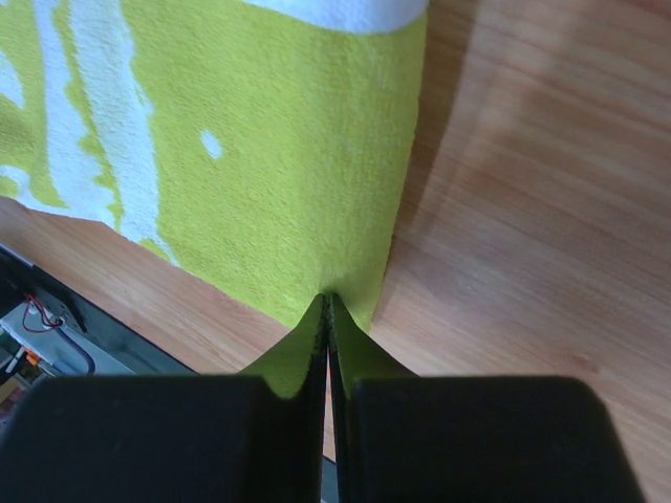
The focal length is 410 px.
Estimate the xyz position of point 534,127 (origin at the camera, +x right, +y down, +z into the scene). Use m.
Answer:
(0.047, -0.028, 0.092)

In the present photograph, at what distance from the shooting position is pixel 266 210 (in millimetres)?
138

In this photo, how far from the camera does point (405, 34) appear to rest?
0.086 metres

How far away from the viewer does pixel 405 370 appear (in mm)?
81

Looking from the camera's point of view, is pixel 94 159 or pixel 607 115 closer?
pixel 607 115

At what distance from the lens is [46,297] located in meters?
0.421

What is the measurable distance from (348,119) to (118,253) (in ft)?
0.743

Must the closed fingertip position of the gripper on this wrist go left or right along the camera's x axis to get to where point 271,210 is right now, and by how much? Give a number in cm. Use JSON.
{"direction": "left", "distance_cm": 1.9}

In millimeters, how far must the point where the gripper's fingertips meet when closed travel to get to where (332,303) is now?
18

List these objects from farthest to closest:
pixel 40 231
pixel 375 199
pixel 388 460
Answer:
pixel 40 231 > pixel 375 199 > pixel 388 460

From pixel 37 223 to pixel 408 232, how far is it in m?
0.316

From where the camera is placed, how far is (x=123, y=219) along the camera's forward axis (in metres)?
0.187

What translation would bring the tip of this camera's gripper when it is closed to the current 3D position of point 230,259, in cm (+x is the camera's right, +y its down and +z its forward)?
(-4.0, -1.6, 1.6)

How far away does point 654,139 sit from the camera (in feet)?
0.270

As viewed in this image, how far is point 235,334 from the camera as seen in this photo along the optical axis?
0.860 ft

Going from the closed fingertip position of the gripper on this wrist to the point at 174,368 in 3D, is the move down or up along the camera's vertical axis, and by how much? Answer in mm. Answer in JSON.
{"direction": "down", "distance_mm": 93}

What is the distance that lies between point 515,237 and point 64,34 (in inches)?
6.20

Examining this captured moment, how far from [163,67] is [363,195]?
7.2cm

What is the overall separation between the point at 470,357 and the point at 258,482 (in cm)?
14.2

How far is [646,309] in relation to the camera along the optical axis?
0.354 ft

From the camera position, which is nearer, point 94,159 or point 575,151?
point 575,151

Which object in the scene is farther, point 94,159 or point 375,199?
point 94,159

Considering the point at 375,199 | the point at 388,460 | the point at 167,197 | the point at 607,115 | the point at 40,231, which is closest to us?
the point at 388,460

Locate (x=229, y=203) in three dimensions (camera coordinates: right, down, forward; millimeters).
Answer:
(-37, -17, 147)

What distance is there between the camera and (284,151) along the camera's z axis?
119mm

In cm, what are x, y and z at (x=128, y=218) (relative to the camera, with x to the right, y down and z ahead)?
(-9.2, -1.4, 18.4)
